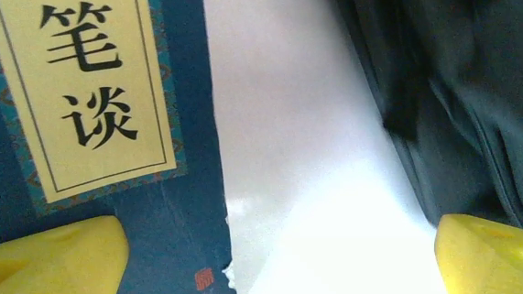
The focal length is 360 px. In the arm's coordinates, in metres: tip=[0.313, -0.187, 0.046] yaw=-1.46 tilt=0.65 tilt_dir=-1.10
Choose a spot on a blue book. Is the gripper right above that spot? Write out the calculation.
Blue book: pixel (88, 64)
Spot straight below the gripper: (228, 194)
Error right in the image ≈ -0.036 m
Error up in the image ≈ 0.044 m
Image right, in the arm's axes = (cos(yaw), sin(yaw)) = (cos(-1.46), sin(-1.46)) = (0.111, -0.994)
Image up, in the arm's axes = (-sin(yaw), cos(yaw)) = (0.994, 0.111)
Move = error right × image right + error up × image up = -0.036 × (0.111, -0.994) + 0.044 × (0.994, 0.111) = (0.040, 0.041) m
Goal = tip + move = (0.313, -0.187) + (0.040, 0.041) = (0.353, -0.146) m
Distance to move = √(0.040² + 0.041²) = 0.057 m
Lined up (within 0.02 m)? 0.057 ≥ 0.02, so no
